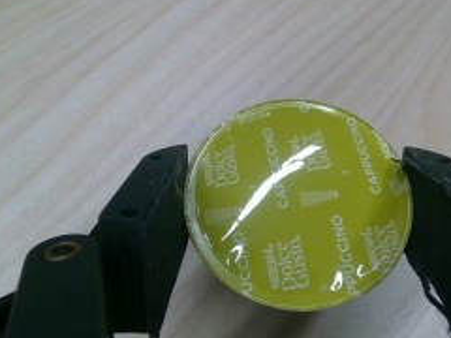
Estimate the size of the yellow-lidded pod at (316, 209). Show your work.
Physical size: about 4.7 cm
Endpoints: (188, 178), (407, 232)
Apparent size = sqrt((407 - 188)^2 + (232 - 178)^2) = 226 px
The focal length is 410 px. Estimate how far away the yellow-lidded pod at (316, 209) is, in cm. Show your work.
Distance from the camera = focal length * physical size / apparent size = 410 * 4.7 / 226 = 8.5 cm
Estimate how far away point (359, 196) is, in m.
0.084
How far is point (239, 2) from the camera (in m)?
0.174
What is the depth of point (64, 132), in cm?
14.3
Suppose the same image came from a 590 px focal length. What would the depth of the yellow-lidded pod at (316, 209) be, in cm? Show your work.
Distance from the camera = focal length * physical size / apparent size = 590 * 4.7 / 226 = 12.3 cm
